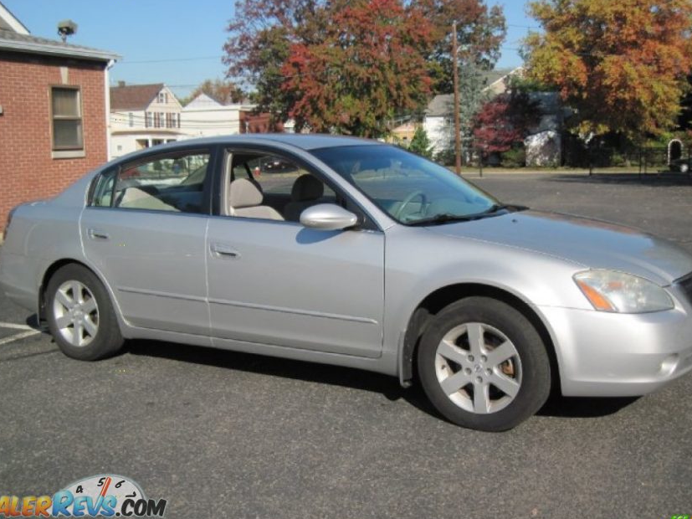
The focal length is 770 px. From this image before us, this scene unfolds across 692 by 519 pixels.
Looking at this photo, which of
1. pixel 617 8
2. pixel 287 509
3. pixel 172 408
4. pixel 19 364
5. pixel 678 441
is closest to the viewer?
pixel 287 509

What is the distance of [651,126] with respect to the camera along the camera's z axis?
4615cm

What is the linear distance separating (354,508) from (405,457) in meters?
0.57

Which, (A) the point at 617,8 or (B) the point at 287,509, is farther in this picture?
(A) the point at 617,8

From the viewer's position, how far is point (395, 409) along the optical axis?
4.49 metres

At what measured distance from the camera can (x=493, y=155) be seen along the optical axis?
53.1 metres

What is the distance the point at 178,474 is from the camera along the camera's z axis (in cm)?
370

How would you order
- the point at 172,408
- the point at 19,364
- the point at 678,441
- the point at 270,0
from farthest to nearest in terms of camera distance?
the point at 270,0, the point at 19,364, the point at 172,408, the point at 678,441

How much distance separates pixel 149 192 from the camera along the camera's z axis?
5.59 metres

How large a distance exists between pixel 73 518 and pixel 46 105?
13608mm

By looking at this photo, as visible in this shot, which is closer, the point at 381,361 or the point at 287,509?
the point at 287,509

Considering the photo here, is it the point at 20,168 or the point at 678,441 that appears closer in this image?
the point at 678,441

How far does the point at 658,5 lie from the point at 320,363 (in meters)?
44.3

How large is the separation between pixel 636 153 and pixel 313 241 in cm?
4834

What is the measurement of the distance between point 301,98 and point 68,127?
30.2m

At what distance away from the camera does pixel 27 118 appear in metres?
15.0

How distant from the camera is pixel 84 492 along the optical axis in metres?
3.54

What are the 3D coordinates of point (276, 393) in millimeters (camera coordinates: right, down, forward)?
(-438, 841, 4861)

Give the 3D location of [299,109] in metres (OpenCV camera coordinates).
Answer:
(-2.64, -8.45, 43.25)

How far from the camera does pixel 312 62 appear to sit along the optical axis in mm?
42821

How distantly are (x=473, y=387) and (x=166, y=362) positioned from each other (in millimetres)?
2489

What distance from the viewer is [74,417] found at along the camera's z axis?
450 centimetres

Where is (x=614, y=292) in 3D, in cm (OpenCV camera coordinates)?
(135, 17, 385)
